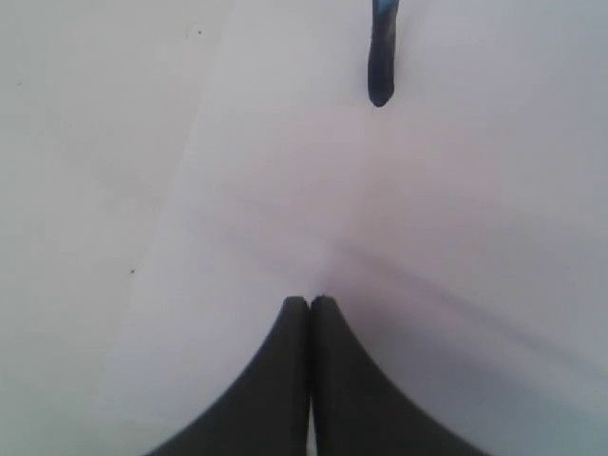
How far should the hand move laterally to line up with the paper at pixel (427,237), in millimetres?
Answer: Approximately 37 millimetres right.
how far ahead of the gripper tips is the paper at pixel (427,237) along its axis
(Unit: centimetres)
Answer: About 3.0 centimetres, forward only.
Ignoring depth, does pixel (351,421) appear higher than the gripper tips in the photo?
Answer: No.
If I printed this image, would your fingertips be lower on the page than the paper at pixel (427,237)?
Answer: Yes.
